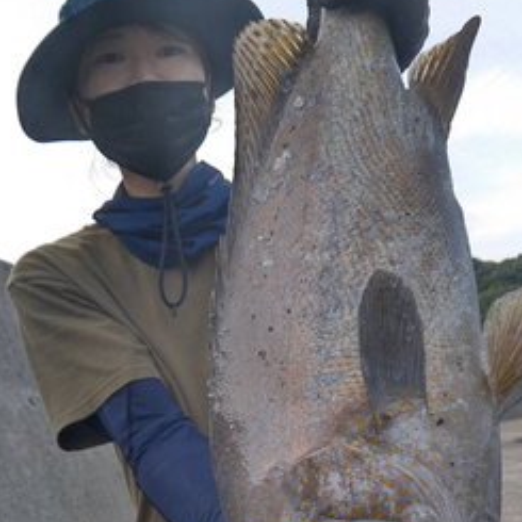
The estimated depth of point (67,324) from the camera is 5.4 ft.
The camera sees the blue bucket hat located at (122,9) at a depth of 5.4 ft.
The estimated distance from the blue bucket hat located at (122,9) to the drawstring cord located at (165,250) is 1.0 ft.
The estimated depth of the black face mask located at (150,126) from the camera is 5.5 ft.
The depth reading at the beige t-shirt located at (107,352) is 5.3 ft.
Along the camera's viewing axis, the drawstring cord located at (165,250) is 5.5 ft out.
